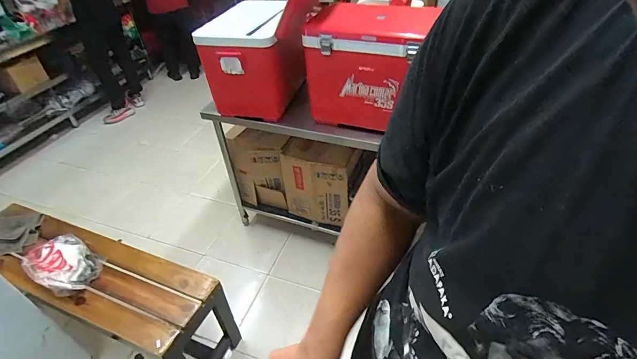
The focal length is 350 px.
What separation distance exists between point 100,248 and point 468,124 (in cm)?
147.6

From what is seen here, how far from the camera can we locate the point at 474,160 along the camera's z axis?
239mm

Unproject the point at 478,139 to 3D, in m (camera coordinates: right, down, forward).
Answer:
(0.110, -0.028, 0.238)

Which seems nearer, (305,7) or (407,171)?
(407,171)

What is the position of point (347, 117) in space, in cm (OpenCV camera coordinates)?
(11.1, -23.6, 132.4)

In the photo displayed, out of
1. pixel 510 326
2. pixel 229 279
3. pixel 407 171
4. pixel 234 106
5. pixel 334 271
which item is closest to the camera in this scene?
pixel 510 326

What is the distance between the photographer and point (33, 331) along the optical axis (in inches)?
47.21

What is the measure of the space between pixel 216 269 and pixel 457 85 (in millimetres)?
1775

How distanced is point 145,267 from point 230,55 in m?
0.850

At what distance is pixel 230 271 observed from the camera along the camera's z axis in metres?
1.854

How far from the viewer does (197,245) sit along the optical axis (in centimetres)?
187.7

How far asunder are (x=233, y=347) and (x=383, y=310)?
127.5 centimetres

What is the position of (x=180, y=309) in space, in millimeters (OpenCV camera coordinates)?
(-472, 445, 1190)

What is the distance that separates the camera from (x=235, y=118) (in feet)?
4.817

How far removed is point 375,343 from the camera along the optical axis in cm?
42.7

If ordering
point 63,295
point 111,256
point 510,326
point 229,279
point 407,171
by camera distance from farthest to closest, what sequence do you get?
1. point 229,279
2. point 111,256
3. point 63,295
4. point 407,171
5. point 510,326

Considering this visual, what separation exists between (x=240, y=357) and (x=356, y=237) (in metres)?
1.259

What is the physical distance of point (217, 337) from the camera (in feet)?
4.871

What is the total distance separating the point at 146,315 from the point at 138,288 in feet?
0.434

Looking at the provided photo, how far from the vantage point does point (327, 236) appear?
1.815 m

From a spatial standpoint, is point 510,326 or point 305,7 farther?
point 305,7

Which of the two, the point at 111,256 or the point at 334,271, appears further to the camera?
the point at 111,256

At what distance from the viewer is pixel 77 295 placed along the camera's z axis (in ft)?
4.006
